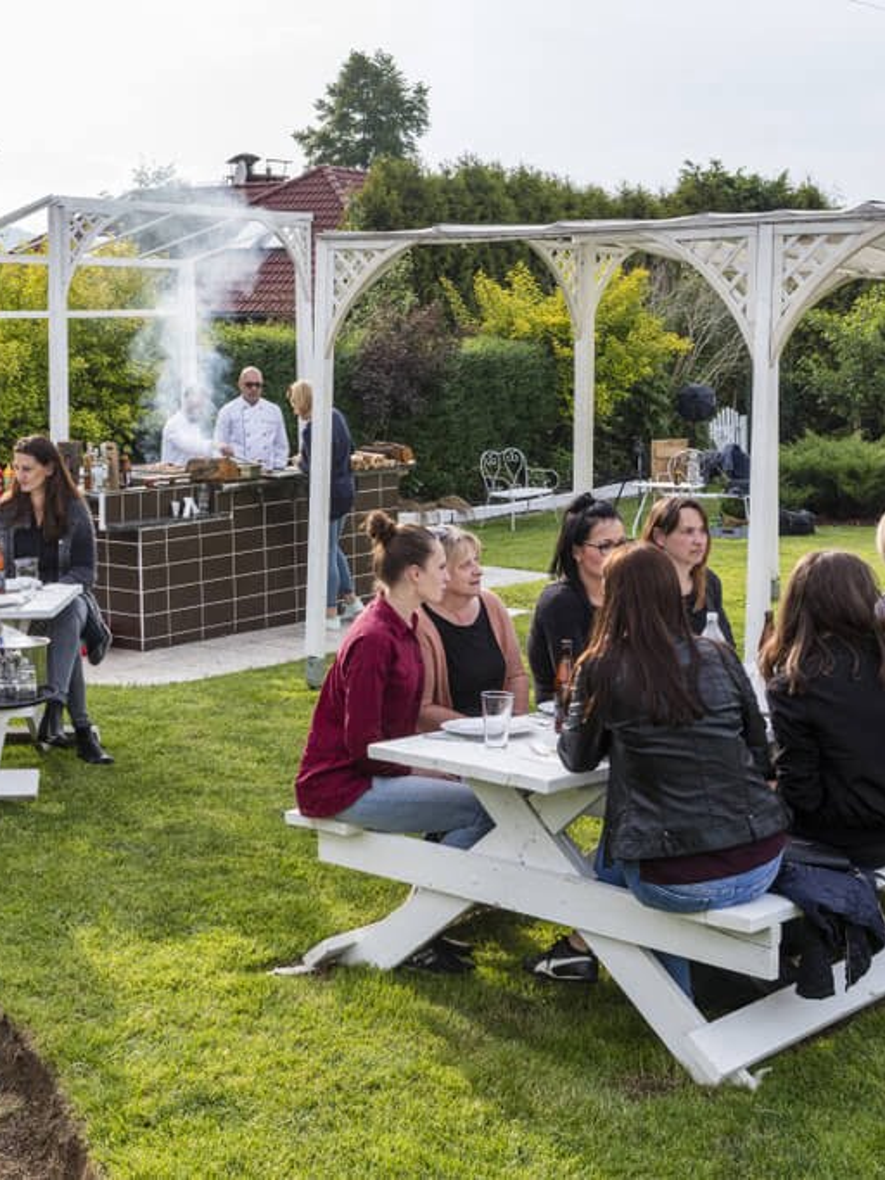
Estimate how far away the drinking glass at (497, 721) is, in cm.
491.0
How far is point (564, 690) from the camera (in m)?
5.34
